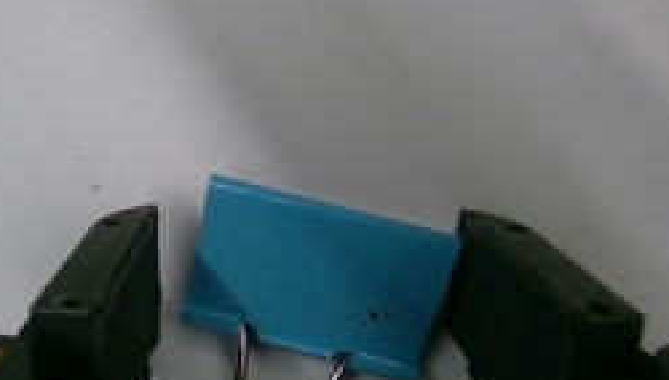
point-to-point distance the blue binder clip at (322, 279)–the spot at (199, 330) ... 3 cm.
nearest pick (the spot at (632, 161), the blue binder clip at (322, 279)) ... The blue binder clip at (322, 279).
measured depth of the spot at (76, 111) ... 12 cm.
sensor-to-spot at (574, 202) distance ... 12 cm.
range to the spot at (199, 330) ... 11 cm.
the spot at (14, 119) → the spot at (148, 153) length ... 3 cm.
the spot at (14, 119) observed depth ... 12 cm.
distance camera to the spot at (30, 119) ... 12 cm.
